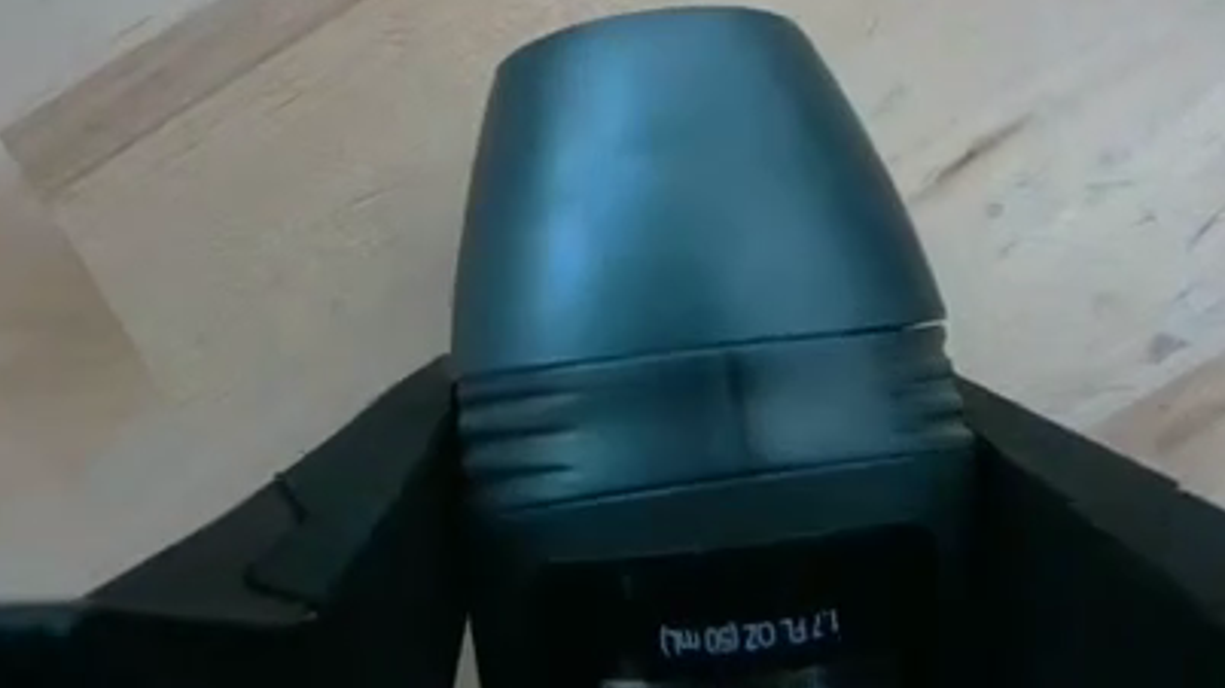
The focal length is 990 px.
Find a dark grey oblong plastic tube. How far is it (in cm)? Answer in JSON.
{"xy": [690, 220], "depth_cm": 8.0}
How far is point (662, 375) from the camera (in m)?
0.077
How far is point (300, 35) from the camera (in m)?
0.123
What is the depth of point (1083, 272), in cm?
12.0
